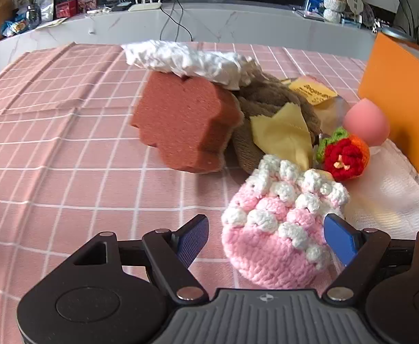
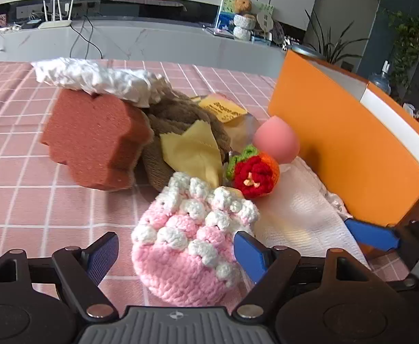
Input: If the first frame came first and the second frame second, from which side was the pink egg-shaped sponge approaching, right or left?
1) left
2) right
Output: 2
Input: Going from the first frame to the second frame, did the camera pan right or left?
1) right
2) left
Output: 1
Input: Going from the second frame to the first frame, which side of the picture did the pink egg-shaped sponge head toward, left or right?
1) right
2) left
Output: 1
